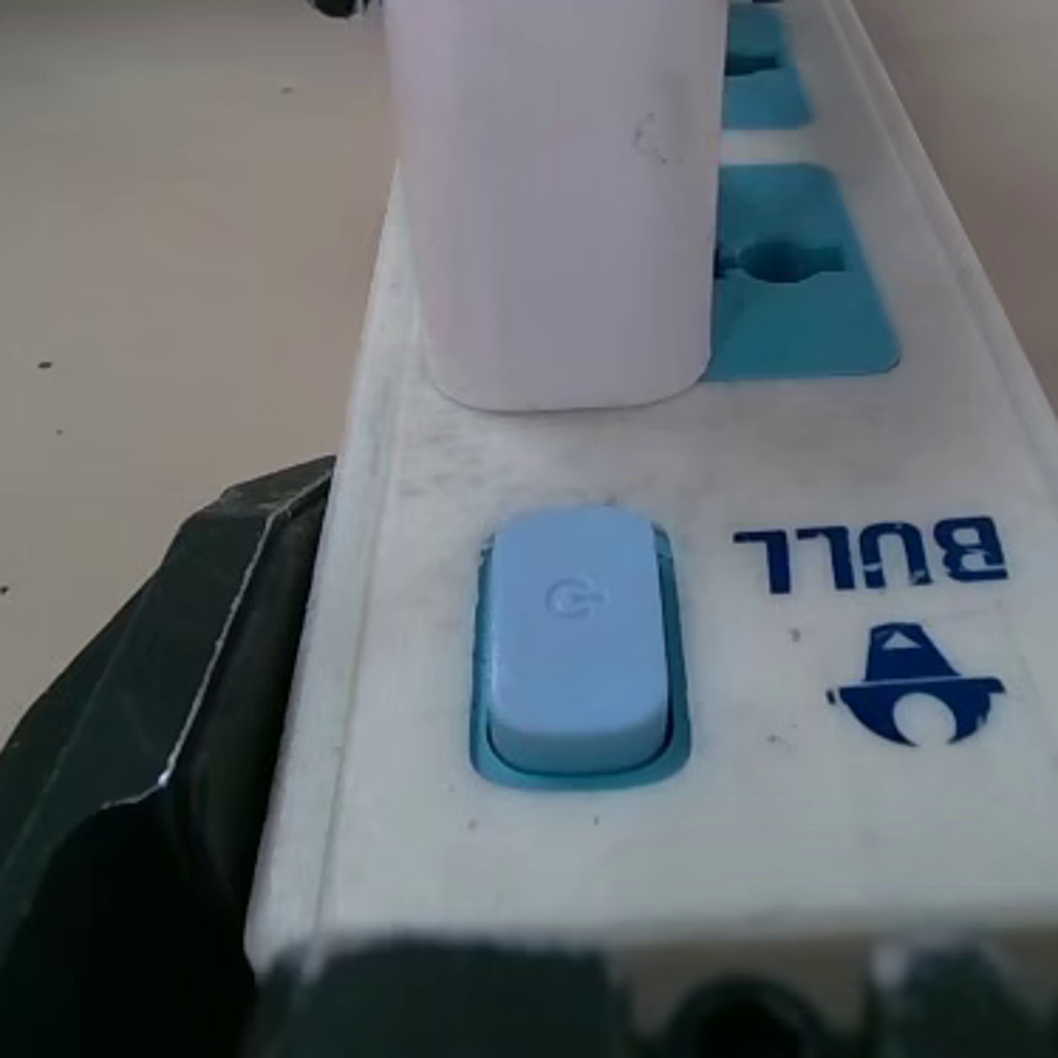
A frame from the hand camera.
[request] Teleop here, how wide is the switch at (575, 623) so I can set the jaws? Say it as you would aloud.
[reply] one centimetre
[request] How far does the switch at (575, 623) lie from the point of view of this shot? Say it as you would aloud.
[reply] seven centimetres
